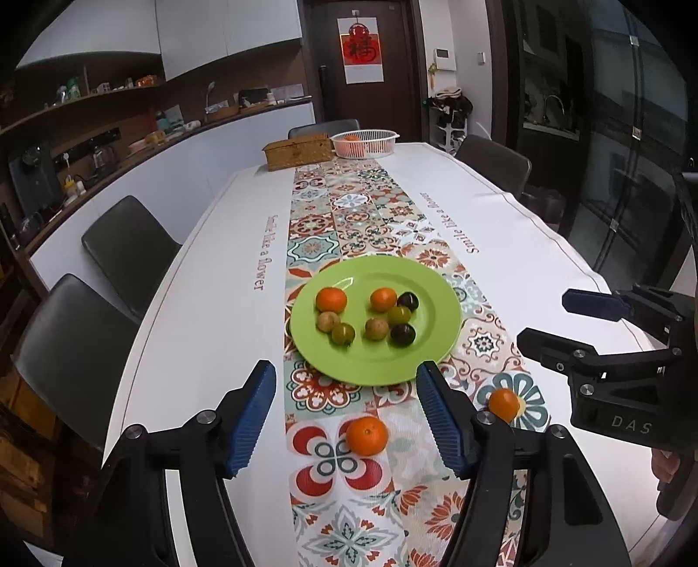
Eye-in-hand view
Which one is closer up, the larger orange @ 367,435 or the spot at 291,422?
The larger orange @ 367,435

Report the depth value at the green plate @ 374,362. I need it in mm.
297 mm

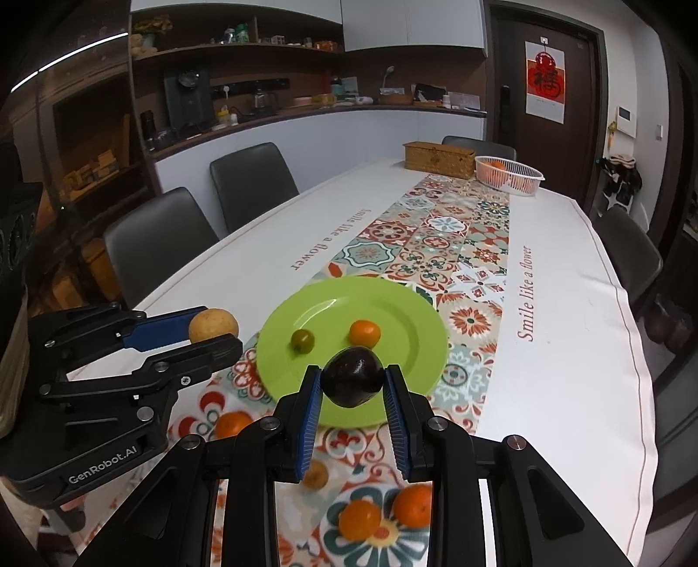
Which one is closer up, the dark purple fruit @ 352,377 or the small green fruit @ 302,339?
The dark purple fruit

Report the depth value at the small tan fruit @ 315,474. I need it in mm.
188 mm

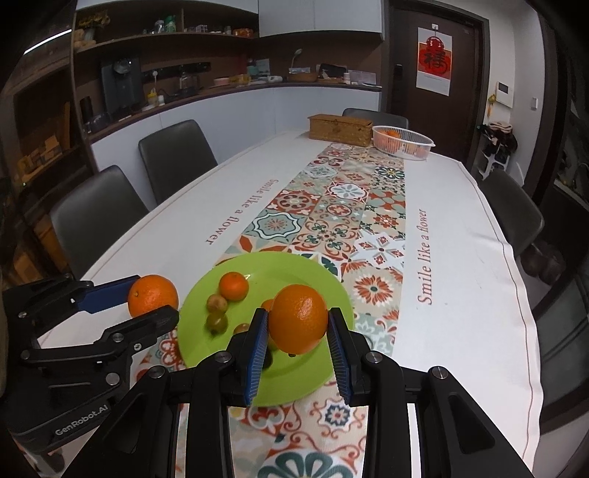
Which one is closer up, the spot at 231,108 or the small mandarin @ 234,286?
The small mandarin @ 234,286

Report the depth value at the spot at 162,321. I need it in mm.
115 mm

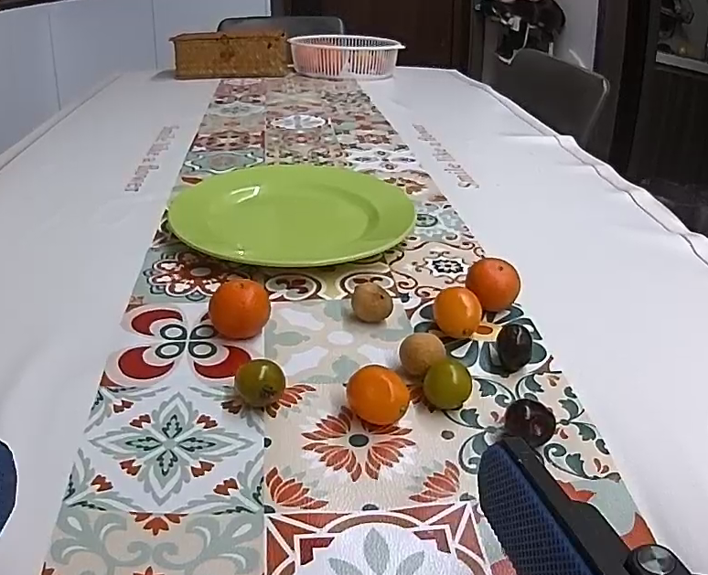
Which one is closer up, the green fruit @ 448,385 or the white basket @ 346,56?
The green fruit

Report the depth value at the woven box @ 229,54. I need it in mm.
1157 mm

